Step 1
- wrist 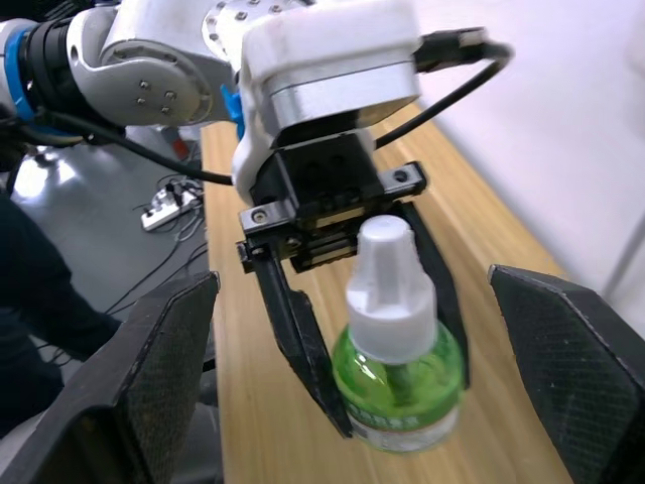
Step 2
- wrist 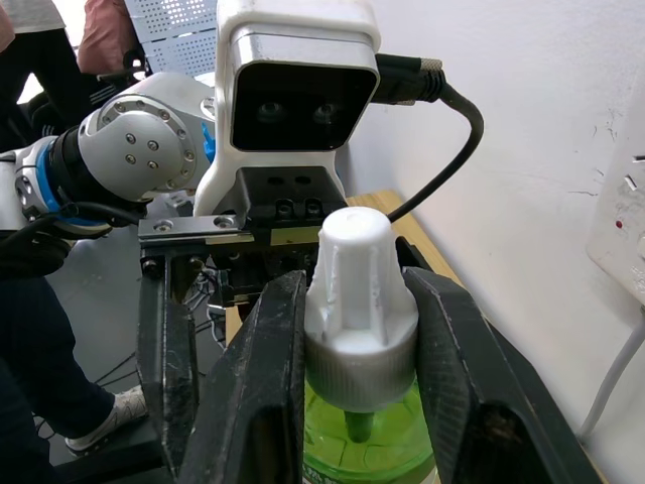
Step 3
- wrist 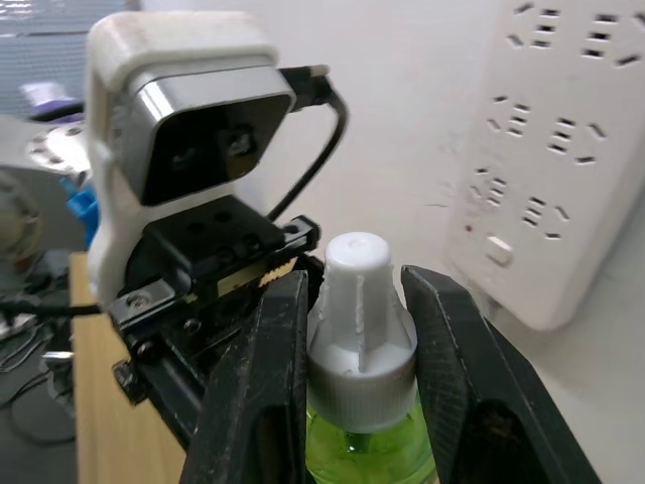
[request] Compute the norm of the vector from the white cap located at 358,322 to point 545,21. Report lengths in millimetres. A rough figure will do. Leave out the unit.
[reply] 175
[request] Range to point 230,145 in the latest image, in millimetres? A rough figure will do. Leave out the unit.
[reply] 117
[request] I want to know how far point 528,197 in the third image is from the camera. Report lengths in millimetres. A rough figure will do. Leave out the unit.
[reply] 204
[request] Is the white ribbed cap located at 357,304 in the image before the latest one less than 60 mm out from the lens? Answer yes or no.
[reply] no
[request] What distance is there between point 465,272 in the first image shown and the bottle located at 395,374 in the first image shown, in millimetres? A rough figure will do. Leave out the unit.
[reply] 230
